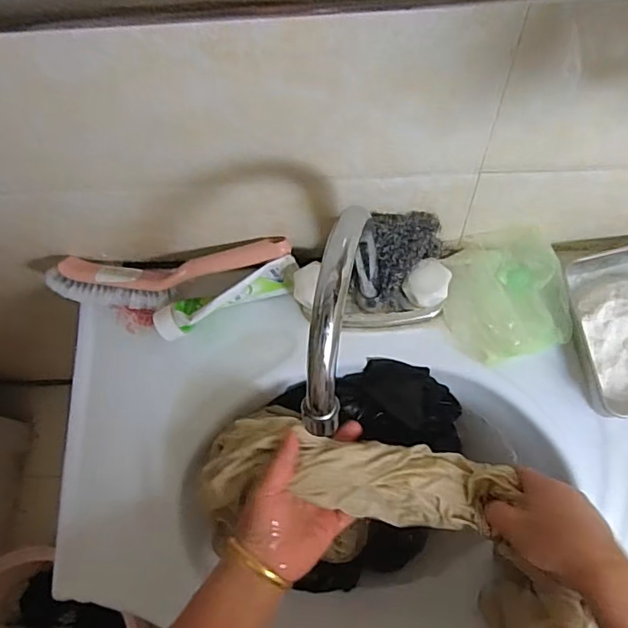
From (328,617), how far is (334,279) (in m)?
0.389

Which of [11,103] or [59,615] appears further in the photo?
[59,615]

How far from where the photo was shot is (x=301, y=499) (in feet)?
1.478

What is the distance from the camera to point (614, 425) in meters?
0.463

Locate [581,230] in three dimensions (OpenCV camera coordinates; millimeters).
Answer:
(243, -74, 486)

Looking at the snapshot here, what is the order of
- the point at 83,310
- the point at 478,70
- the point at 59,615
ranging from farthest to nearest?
the point at 59,615 → the point at 83,310 → the point at 478,70

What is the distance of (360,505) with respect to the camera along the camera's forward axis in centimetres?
44.7

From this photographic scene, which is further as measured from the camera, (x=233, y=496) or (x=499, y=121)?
(x=233, y=496)

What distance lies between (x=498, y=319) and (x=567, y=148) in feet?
0.561

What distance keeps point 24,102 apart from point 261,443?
0.284 metres

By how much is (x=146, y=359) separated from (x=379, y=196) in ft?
0.940

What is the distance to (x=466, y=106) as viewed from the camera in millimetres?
333

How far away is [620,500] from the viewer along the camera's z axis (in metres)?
0.446

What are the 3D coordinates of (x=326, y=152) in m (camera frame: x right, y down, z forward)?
(0.010, -0.108, 0.384)

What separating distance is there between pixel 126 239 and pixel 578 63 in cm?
39.5

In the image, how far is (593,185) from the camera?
0.422 m

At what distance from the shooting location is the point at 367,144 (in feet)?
1.224

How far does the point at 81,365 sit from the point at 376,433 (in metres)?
0.303

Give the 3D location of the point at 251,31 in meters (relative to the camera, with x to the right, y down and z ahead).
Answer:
(-0.029, -0.135, 0.283)

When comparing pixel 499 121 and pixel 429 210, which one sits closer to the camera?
pixel 499 121

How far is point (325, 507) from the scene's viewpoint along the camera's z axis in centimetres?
44.5

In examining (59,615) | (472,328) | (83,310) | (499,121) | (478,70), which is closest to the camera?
(478,70)

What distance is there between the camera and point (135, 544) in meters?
0.499
